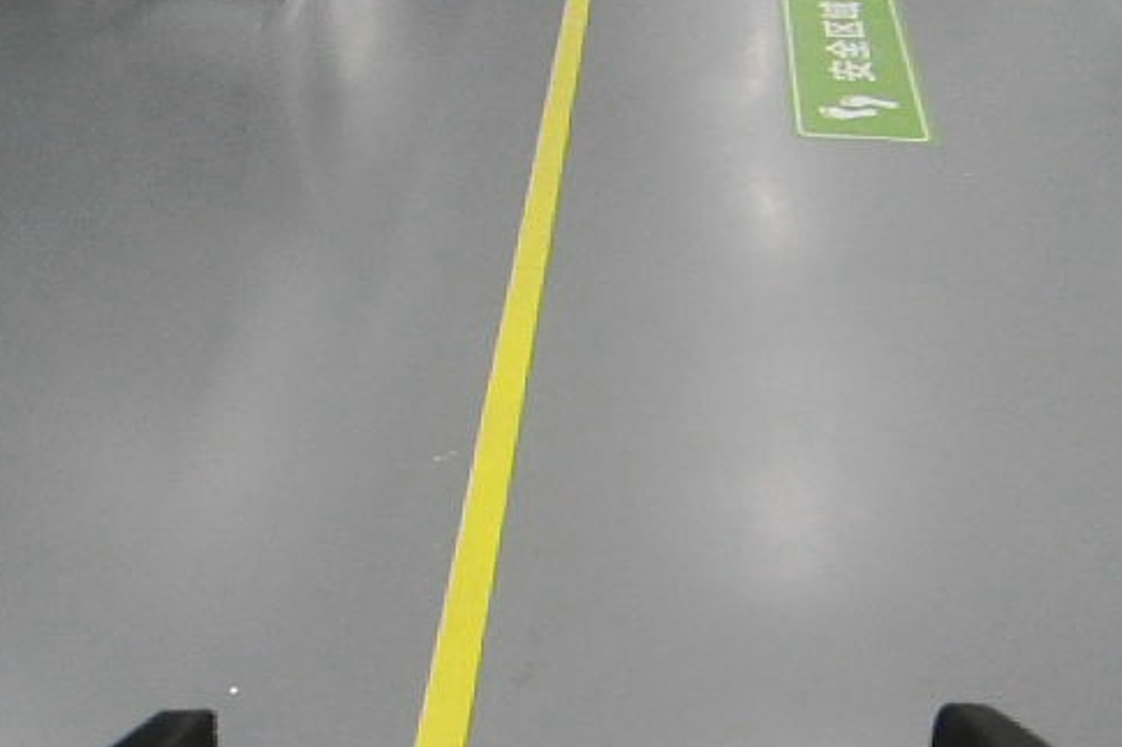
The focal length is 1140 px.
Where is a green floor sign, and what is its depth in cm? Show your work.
Position in the image: (857, 91)
Endpoints: (793, 70), (908, 59)
Span in pixels = √((908 − 793)² + (70 − 59)²) = 116 px
Actual span ≈ 27.1 cm
Distance = focal length × actual span ÷ span in pixels = 1140 × 27.1 ÷ 116 = 266.3 cm
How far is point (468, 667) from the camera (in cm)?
135.0
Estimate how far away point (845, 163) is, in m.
2.24
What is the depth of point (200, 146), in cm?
220.7
